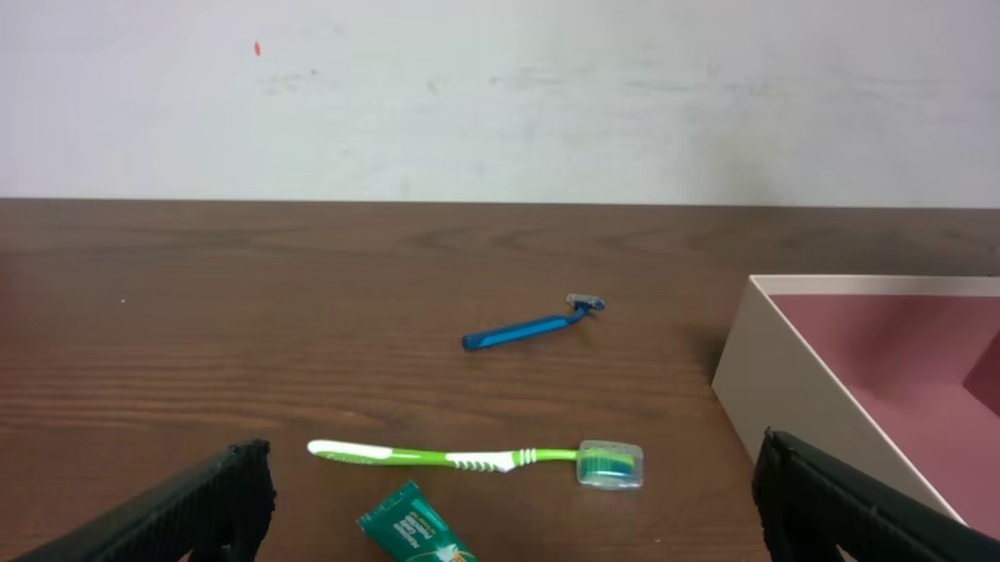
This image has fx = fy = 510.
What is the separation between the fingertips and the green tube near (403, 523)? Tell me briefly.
Measured from the fingertips, the green tube near (403, 523) is 18.4 centimetres away.
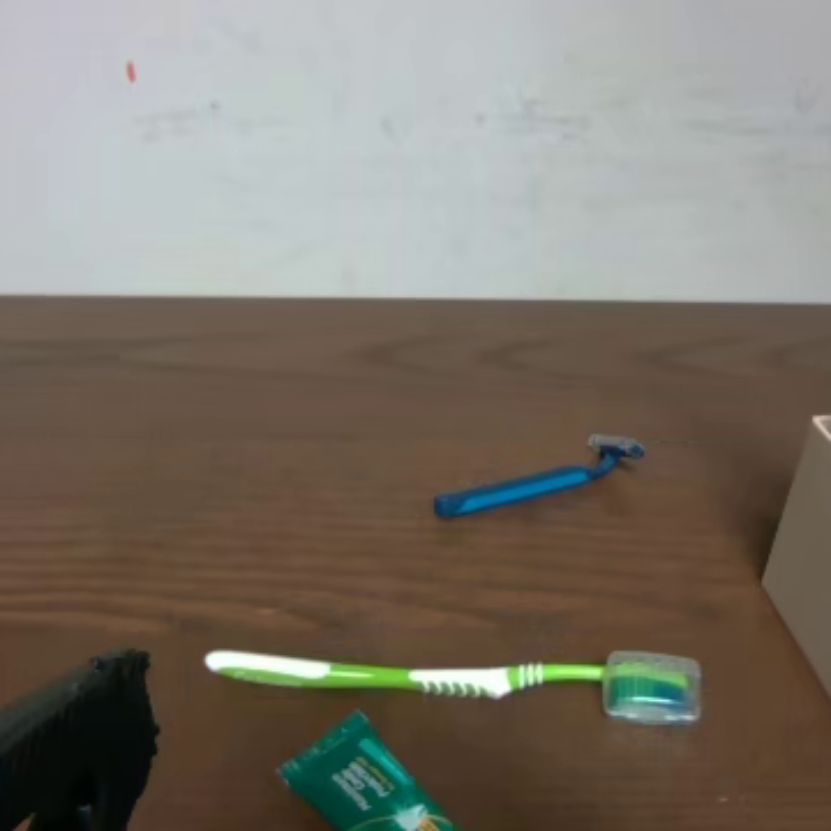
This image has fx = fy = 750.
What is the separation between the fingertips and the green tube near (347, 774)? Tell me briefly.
Measured from the fingertips, the green tube near (347, 774) is 18.3 centimetres away.
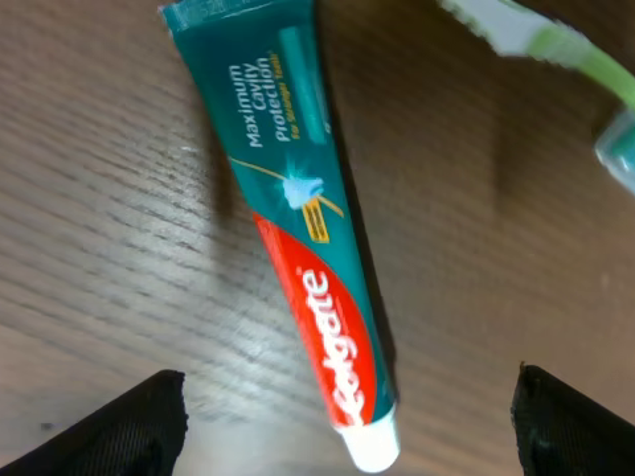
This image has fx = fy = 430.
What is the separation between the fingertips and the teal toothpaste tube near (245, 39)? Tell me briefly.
Measured from the fingertips, the teal toothpaste tube near (245, 39) is 8.4 centimetres away.
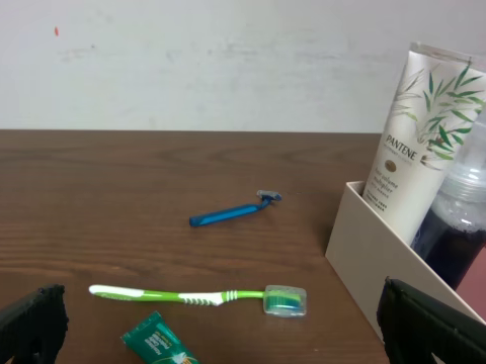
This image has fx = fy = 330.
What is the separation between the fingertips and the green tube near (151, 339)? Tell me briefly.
Measured from the fingertips, the green tube near (151, 339) is 18.5 centimetres away.
